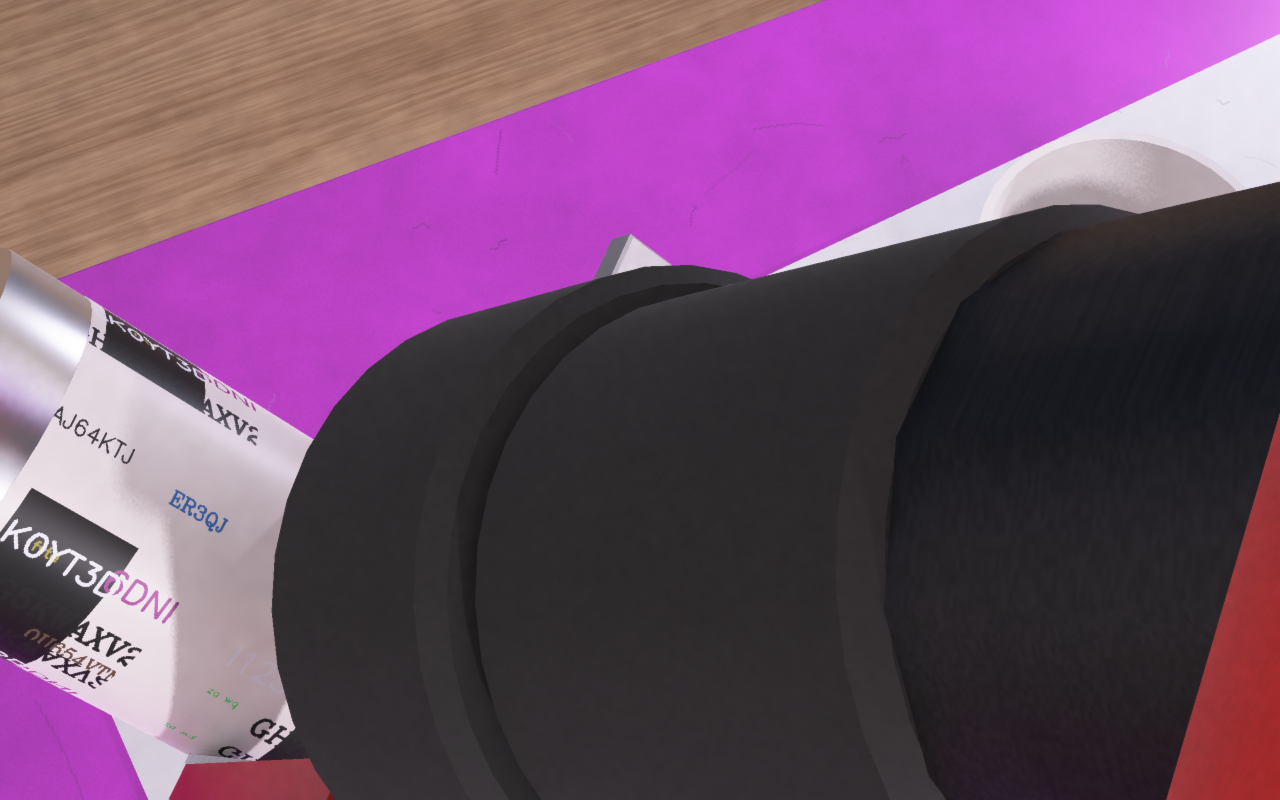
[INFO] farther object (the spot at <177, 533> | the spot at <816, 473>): the spot at <177, 533>
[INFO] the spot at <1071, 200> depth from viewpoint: 62.2 centimeters
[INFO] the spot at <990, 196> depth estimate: 59.2 centimeters
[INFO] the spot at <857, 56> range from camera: 72.5 centimeters
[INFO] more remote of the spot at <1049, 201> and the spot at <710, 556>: the spot at <1049, 201>
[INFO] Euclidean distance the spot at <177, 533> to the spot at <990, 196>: 34.0 centimeters
